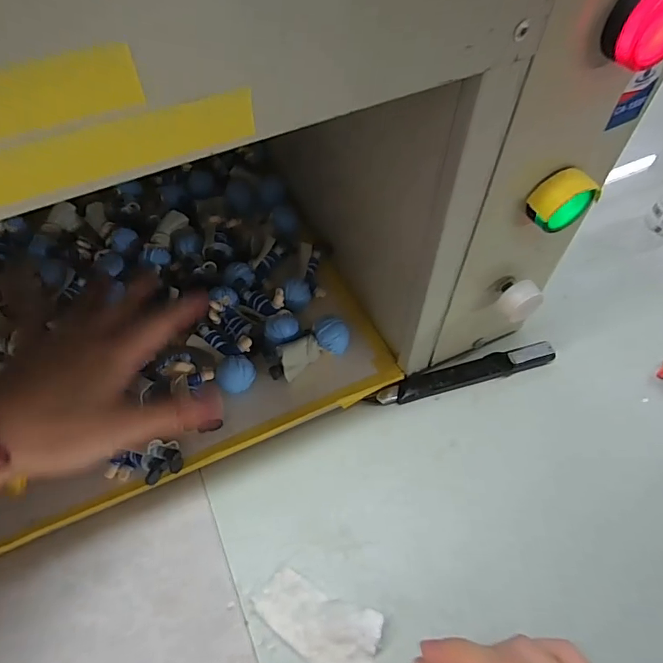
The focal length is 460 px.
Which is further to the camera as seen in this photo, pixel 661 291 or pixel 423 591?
pixel 661 291

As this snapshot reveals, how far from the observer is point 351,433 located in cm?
31.7

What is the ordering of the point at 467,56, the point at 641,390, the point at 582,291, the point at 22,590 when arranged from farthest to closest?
the point at 582,291
the point at 641,390
the point at 22,590
the point at 467,56

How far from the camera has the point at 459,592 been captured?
0.880ft

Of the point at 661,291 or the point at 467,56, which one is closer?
the point at 467,56

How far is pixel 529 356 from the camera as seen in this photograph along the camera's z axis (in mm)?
343

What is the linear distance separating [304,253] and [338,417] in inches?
5.26

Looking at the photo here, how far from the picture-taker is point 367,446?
311 mm

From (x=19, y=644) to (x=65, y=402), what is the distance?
6.01 inches

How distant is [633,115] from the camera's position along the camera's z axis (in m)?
0.225

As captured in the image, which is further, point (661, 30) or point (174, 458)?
point (174, 458)

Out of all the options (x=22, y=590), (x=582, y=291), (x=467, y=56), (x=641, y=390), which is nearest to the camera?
(x=467, y=56)

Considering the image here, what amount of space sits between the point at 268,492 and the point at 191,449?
58 mm

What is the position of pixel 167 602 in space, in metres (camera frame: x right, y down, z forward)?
(-0.097, 0.160, 0.258)

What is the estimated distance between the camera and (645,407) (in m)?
0.337

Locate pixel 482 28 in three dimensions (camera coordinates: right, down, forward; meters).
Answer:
(0.048, -0.097, 0.153)

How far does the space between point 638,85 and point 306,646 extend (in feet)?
1.039

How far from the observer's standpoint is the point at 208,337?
1.064 feet

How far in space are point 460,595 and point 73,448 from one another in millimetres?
231

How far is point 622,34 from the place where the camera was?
6.78 inches

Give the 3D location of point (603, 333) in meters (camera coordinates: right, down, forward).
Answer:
(0.212, 0.002, 0.371)

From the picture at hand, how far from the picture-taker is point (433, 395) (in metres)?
0.336

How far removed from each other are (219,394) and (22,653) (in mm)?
183
